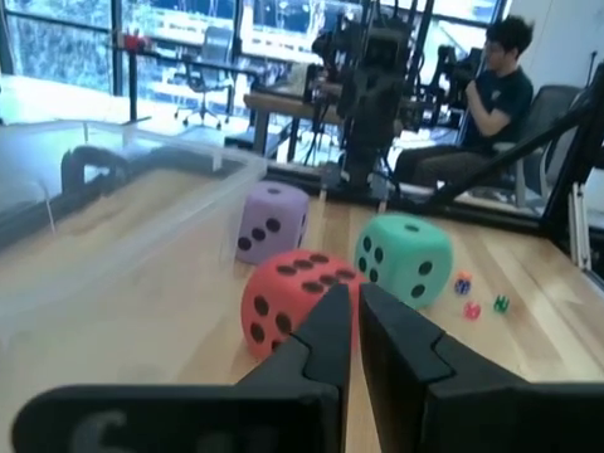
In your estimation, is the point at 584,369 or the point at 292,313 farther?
the point at 584,369

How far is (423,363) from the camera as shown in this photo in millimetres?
63

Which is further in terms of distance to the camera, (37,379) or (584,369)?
(584,369)

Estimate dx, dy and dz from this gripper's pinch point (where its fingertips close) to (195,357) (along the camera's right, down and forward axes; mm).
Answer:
(-100, 85, 220)

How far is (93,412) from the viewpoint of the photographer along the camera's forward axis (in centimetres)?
3.5

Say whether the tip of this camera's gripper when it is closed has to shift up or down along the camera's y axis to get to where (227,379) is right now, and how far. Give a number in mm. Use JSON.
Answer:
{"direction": "down", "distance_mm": 97}

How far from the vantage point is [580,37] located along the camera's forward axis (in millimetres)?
3677

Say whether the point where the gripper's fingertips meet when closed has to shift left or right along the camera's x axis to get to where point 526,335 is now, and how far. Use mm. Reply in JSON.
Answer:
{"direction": "right", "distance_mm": 228}

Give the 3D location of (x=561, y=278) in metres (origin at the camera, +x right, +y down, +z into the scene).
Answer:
(0.377, 0.076, 0.569)

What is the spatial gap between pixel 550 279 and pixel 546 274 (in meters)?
0.01

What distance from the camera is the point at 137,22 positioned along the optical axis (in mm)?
4140

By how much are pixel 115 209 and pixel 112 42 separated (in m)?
4.41

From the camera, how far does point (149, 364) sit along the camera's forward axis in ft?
1.04

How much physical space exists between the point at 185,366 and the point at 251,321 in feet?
0.20

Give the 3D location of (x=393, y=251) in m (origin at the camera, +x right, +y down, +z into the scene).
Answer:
(0.093, 0.025, 0.412)

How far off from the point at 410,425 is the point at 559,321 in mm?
494

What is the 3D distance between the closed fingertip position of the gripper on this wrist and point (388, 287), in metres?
0.32

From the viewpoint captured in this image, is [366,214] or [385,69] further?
[366,214]

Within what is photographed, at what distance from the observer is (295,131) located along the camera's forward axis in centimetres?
292.2

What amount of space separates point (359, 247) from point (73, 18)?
16.567 ft

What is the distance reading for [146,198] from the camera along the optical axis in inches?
24.16

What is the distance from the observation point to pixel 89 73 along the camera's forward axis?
4.51 m

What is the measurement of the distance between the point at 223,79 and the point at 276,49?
2.125 feet

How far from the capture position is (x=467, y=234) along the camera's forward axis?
0.68 m

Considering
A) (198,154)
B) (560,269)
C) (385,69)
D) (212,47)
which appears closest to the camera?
(198,154)

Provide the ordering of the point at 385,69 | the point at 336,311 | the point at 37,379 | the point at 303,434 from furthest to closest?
the point at 385,69, the point at 37,379, the point at 336,311, the point at 303,434

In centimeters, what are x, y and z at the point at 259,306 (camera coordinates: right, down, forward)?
(-3.2, 6.1, 31.5)
